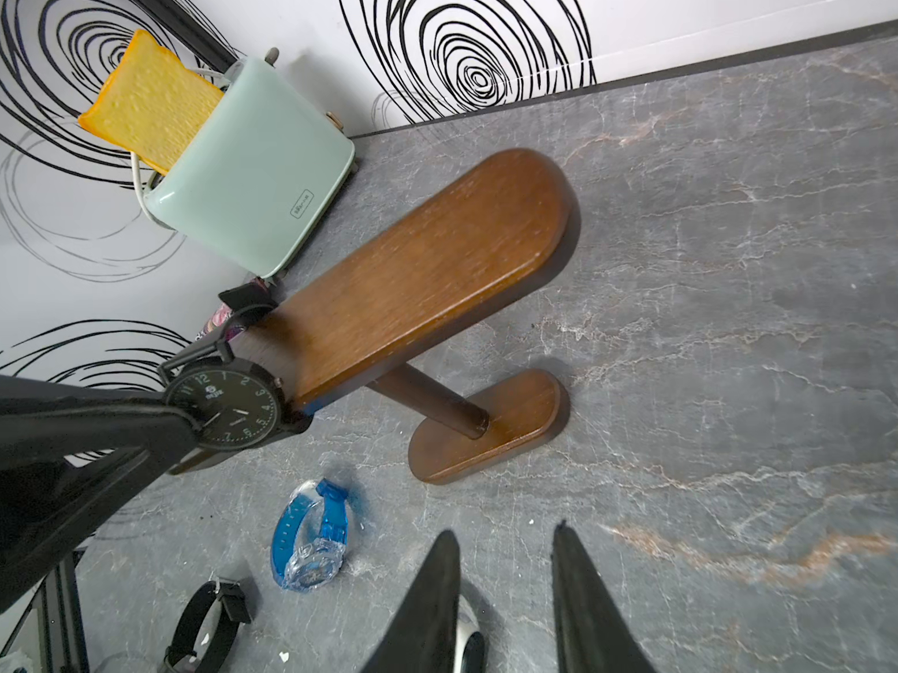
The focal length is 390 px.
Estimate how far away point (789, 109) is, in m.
0.26
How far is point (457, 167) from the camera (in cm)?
44.4
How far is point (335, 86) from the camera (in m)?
0.59
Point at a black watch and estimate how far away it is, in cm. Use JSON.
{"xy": [222, 388], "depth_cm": 15.1}
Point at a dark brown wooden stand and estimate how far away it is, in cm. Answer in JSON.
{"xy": [484, 243], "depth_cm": 12.9}
